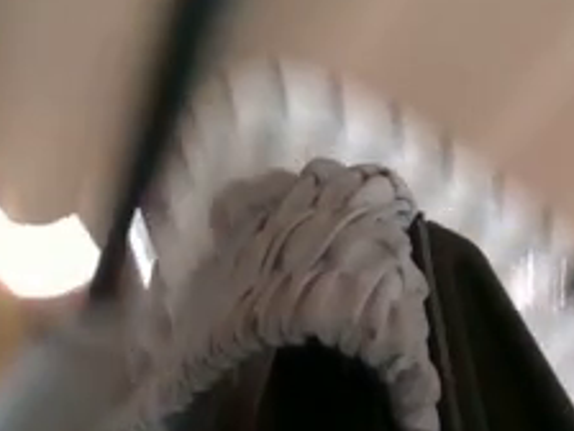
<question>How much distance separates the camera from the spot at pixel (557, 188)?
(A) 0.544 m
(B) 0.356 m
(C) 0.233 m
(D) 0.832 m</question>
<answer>D</answer>
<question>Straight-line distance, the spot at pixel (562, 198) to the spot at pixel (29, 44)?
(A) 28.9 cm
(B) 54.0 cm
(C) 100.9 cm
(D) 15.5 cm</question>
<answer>B</answer>
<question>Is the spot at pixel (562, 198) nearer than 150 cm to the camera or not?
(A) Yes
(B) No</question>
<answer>A</answer>
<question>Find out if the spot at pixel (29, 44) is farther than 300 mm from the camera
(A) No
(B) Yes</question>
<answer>B</answer>
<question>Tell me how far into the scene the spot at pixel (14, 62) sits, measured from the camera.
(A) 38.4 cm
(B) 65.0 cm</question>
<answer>B</answer>
